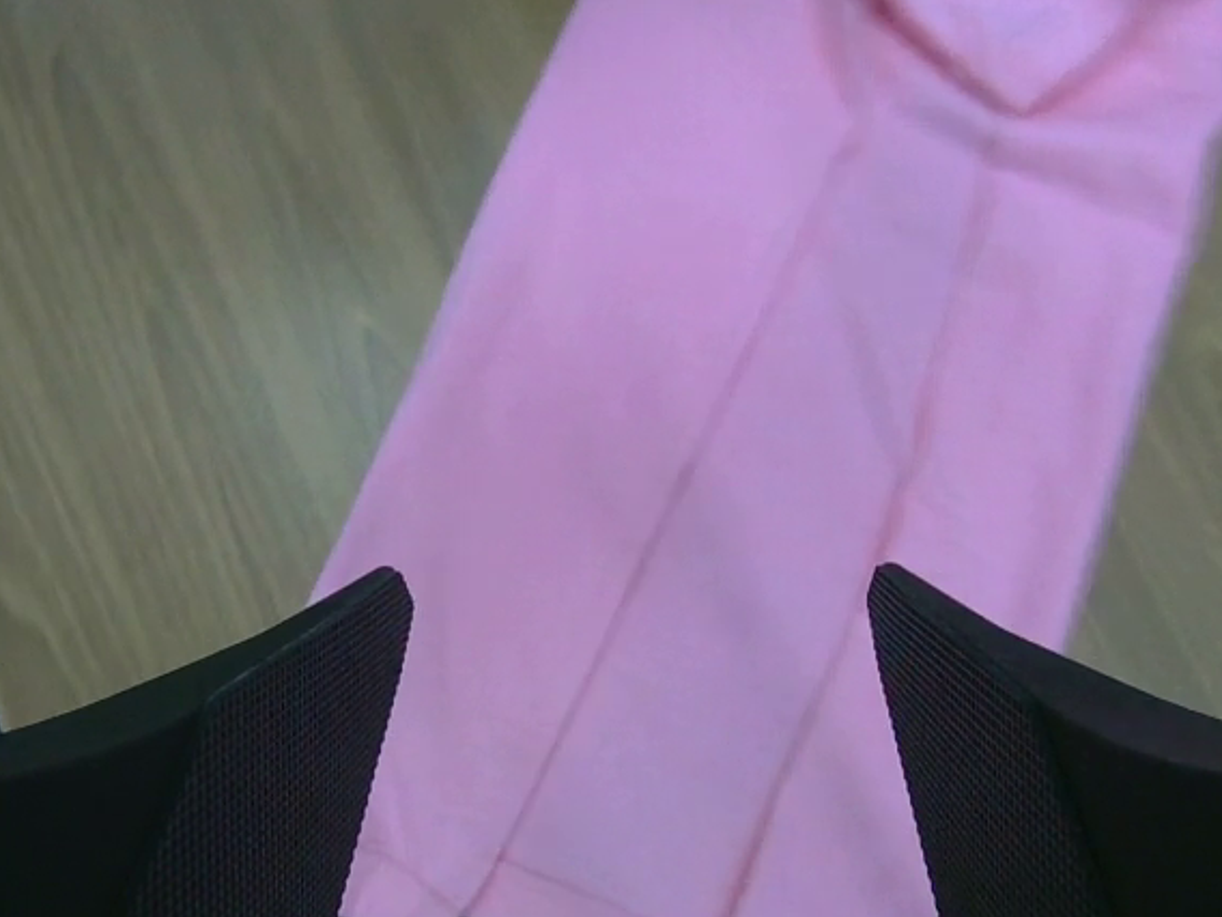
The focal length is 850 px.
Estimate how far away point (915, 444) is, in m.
0.306
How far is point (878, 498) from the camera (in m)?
0.305
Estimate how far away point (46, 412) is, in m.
0.325
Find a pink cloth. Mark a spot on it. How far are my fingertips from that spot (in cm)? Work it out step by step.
Where the fingertips would meet: pixel (635, 586), depth ≈ 14.9 cm
Pink cloth: pixel (833, 382), depth ≈ 31.0 cm
Forward = object depth − fingertip depth = 31.0 − 14.9 = 16.1 cm
Right of the fingertips ≈ 6.7 cm
Down from the fingertips ≈ -5.3 cm
Straight-line distance = √(forward² + right² + down²) = √(16.1² + 6.7² + (-5.3)²) = 18.2 cm
